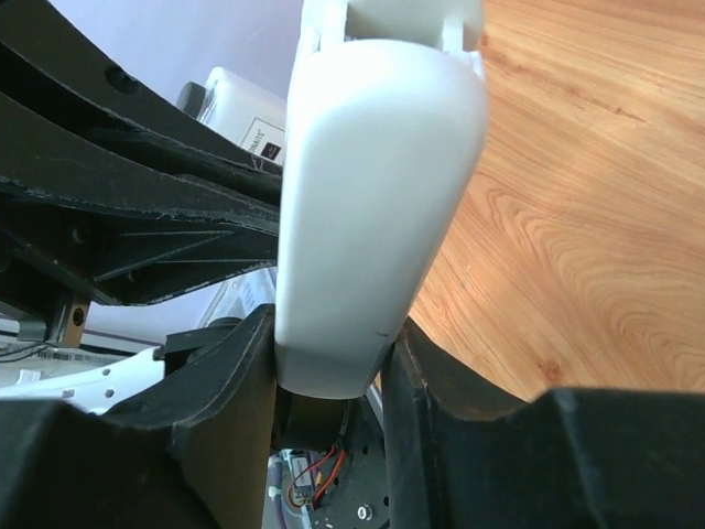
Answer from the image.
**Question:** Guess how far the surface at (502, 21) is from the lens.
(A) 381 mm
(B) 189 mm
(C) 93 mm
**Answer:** (A) 381 mm

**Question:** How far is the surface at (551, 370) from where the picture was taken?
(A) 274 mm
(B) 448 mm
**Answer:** (A) 274 mm

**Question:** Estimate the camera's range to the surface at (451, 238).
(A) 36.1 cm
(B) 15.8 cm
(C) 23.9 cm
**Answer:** (A) 36.1 cm

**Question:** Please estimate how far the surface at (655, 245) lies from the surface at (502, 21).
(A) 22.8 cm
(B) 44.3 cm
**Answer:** (A) 22.8 cm

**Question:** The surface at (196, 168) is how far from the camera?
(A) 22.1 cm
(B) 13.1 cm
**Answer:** (B) 13.1 cm

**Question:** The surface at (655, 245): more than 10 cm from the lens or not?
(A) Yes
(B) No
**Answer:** (A) Yes

